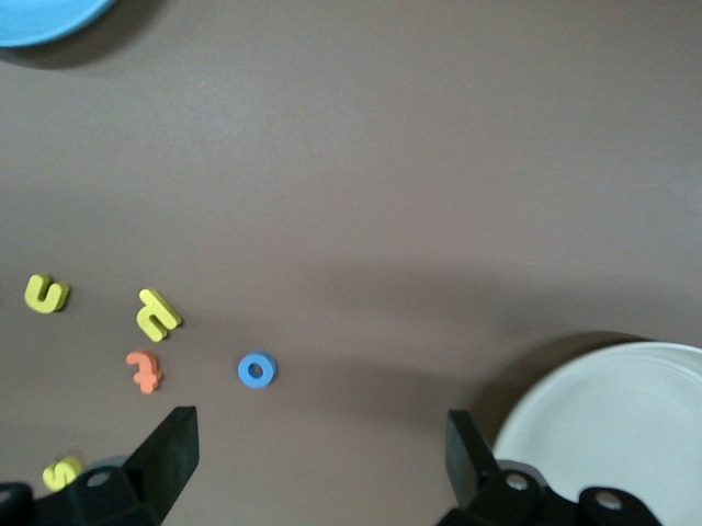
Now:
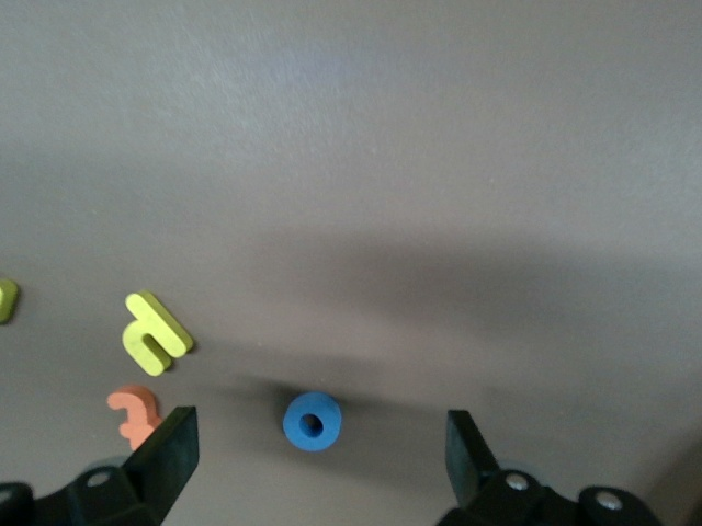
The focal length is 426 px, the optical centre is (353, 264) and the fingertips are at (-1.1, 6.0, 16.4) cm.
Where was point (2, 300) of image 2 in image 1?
[60, 295]
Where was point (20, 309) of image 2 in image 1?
[69, 301]
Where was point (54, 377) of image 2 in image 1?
[91, 345]
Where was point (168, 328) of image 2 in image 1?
[166, 311]
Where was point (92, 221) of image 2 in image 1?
[118, 245]
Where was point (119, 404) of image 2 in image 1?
[133, 361]
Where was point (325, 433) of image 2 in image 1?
[264, 376]
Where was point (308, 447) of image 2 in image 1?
[252, 385]
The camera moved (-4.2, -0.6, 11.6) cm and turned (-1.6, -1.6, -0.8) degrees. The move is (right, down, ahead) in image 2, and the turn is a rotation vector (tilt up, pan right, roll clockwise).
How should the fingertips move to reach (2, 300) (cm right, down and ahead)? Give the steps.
In image 1: (60, 295)
Lens distortion: small
Without the rotation = (60, 295) rotated by (1.6, 1.6, 0.8) degrees = (77, 279)
Shift in x = 77 - 2 = 75 px
Pixels from centre = 77 - 353 = -276 px
Depth = (focal length * move right - pixels from centre * move ahead) / shift = (426 * (-4.2) - (-276) * 11.6) / 75 = (-1789.2 - (-3201.6)) / 75 = 1412.4 / 75 = 18.8 cm
Right of the camera ~ -15.7 cm
Down from the camera ~ 1.6 cm
Offset = (right, down, depth) - fingertips = (-15.7, 1.6, 18.8) - (-1.1, 6.0, 16.4) = (-14.6, -4.4, 2.4) cm
If I closed now, would that point be between the fingertips? no
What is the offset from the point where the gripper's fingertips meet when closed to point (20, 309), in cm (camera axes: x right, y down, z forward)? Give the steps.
In image 1: (69, 301)
Lens distortion: small
Without the rotation = (69, 301) rotated by (1.6, 1.6, 0.8) degrees = (86, 285)
Shift in x = 86 - 20 = 66 px
Pixels from centre = 86 - 353 = -267 px
Depth = (focal length * move right - pixels from centre * move ahead) / shift = (426 * (-4.2) - (-267) * 11.6) / 66 = (-1789.2 - (-3097.2)) / 66 = 1308 / 66 = 19.8 cm
Right of the camera ~ -15.7 cm
Down from the camera ~ 2.1 cm
Offset = (right, down, depth) - fingertips = (-15.7, 2.1, 19.8) - (-1.1, 6.0, 16.4) = (-14.6, -3.9, 3.4) cm
If I closed now, would that point be between the fingertips? no
